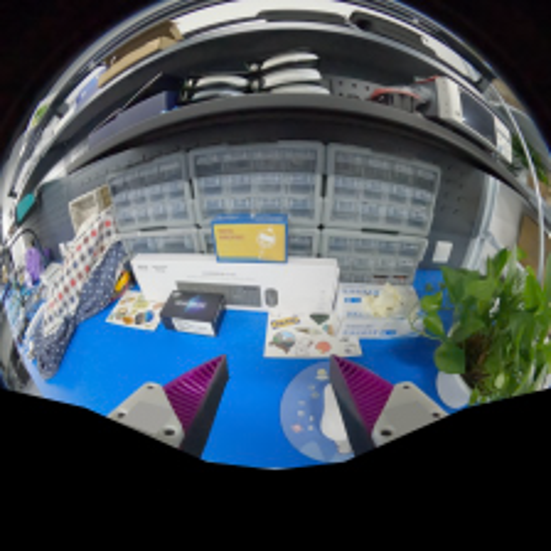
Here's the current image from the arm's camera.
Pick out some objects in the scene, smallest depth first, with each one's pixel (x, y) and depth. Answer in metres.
- clear plastic drawer cabinet: [365, 188], 0.393 m
- clear plastic drawer cabinet: [281, 178], 0.405 m
- cardboard box: [237, 237], 0.419 m
- clear plastic drawer cabinet: [158, 193], 0.441 m
- small black box: [198, 313], 0.454 m
- sticker sheet: [316, 335], 0.460 m
- cardboard box: [298, 284], 0.468 m
- clear plastic drawer cabinet: [301, 242], 0.482 m
- clear plastic drawer cabinet: [362, 257], 0.490 m
- clear plastic drawer cabinet: [183, 239], 0.505 m
- sticker sheet: [131, 311], 0.520 m

